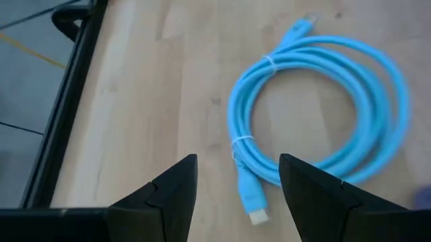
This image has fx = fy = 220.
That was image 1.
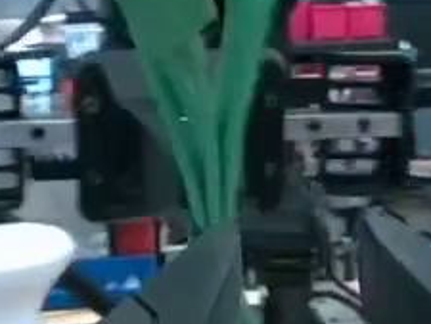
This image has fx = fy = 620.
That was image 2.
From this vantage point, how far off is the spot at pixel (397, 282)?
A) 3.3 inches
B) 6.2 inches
A) 3.3 inches
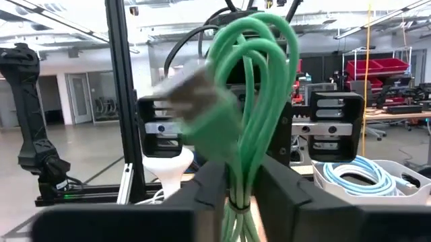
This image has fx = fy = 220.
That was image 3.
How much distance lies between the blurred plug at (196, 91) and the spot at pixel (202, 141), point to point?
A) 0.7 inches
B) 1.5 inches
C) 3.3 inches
A) 0.7 inches
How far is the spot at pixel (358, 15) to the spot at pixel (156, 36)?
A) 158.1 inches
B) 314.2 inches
A) 158.1 inches
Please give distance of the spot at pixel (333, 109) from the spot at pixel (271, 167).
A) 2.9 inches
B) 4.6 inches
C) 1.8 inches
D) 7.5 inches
B) 4.6 inches
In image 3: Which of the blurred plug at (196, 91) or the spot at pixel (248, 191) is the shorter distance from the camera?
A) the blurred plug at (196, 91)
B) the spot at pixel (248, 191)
A) the blurred plug at (196, 91)
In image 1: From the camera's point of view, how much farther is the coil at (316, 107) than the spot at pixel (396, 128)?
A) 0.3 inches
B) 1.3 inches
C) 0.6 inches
B) 1.3 inches
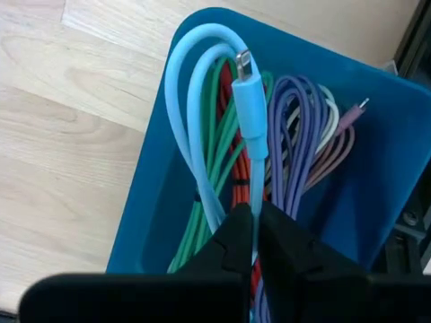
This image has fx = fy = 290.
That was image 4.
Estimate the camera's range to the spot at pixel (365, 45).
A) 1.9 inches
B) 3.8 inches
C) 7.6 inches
C) 7.6 inches
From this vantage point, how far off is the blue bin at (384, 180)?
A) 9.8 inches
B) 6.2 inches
B) 6.2 inches
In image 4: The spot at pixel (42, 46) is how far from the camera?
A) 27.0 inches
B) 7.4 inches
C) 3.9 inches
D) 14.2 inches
B) 7.4 inches
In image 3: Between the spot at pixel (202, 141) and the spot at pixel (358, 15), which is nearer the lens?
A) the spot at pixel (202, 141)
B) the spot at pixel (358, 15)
A) the spot at pixel (202, 141)
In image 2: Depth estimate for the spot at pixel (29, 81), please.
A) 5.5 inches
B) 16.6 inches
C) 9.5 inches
C) 9.5 inches
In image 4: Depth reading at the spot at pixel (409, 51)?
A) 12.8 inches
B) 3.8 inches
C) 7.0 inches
C) 7.0 inches
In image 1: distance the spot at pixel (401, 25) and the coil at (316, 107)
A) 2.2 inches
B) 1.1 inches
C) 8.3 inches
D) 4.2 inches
D) 4.2 inches
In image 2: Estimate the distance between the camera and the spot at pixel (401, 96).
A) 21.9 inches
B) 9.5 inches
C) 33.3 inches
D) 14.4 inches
B) 9.5 inches
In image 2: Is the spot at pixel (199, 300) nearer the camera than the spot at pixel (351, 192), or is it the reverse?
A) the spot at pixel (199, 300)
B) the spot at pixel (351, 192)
A) the spot at pixel (199, 300)
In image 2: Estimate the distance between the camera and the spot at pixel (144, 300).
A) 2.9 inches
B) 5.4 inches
A) 2.9 inches
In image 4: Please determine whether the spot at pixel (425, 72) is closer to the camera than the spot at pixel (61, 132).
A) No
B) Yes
B) Yes
